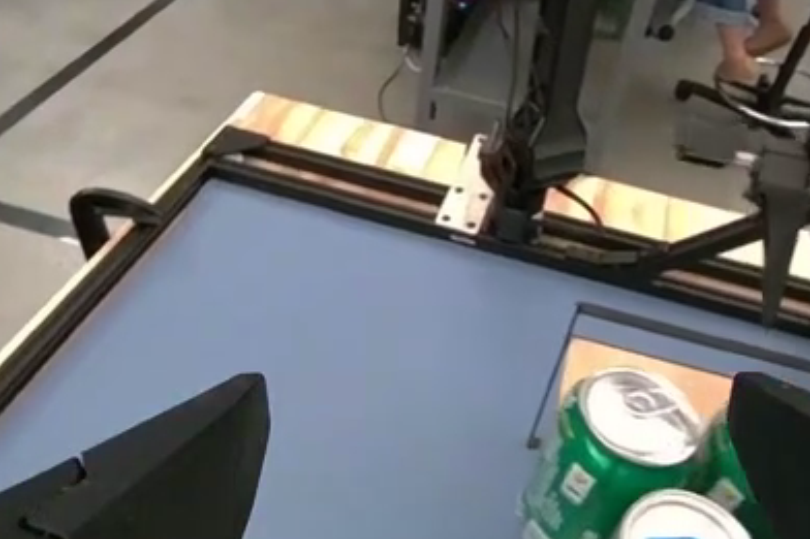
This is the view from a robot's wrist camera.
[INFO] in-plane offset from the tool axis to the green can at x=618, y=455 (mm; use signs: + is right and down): 65, 107
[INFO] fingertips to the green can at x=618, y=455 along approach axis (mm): 143
